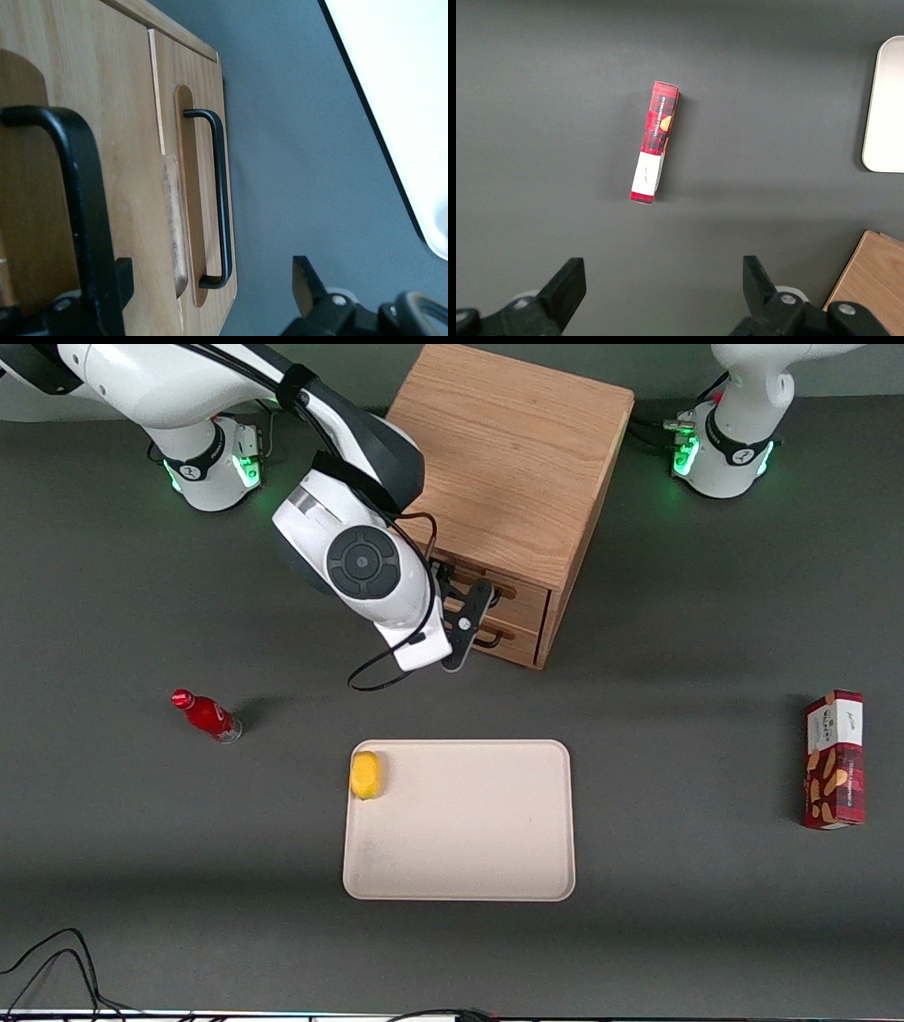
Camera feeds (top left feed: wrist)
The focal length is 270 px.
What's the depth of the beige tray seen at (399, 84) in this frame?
11.5 inches
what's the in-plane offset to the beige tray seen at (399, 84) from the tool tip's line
7.8 inches right, 5.0 inches up
